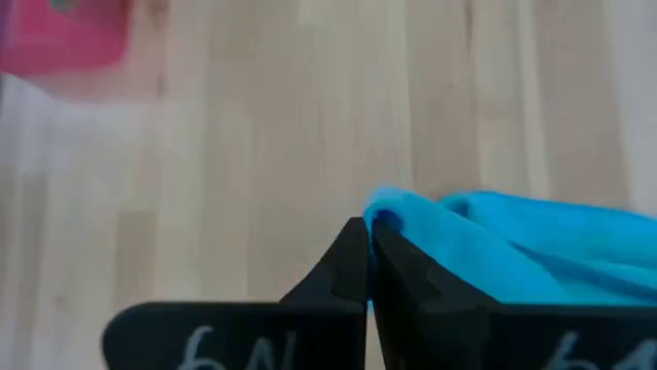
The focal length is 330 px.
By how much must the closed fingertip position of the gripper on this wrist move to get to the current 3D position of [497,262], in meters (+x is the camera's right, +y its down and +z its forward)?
(0.117, 0.037, 0.131)

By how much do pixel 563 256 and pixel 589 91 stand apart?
12.6 centimetres

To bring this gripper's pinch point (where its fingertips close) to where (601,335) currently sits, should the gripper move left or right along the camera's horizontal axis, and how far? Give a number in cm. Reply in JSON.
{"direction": "right", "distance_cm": 1.9}

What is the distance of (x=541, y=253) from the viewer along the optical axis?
232 mm

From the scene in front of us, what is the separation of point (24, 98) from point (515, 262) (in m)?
0.546

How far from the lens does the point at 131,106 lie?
13.89 inches

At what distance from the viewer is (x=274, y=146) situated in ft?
0.999

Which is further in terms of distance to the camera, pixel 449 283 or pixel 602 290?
pixel 602 290

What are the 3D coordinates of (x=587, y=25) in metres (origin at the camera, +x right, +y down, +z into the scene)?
(0.206, -0.124, 0.254)

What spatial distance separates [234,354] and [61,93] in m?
0.470

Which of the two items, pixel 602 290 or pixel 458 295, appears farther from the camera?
pixel 602 290

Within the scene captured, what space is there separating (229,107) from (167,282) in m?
0.177

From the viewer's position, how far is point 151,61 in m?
0.354

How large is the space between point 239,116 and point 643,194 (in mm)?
325

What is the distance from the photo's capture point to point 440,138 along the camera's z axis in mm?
270

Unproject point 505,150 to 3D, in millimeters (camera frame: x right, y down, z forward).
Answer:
(143, -27, 257)

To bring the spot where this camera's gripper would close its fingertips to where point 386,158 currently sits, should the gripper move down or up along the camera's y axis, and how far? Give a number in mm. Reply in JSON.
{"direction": "up", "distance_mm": 41}

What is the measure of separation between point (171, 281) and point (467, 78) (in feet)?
1.045

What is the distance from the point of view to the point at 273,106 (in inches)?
12.22

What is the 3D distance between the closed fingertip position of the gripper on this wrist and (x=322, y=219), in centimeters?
17.6

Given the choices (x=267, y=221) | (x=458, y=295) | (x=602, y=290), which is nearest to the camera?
(x=458, y=295)

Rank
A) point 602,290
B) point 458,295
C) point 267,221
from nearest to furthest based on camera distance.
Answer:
point 458,295 < point 602,290 < point 267,221

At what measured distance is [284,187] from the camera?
0.297 metres

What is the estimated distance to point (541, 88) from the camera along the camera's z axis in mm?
256

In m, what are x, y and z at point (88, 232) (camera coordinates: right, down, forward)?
(-0.243, 0.049, 0.345)

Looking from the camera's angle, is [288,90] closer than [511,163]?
No

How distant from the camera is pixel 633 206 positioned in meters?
0.232
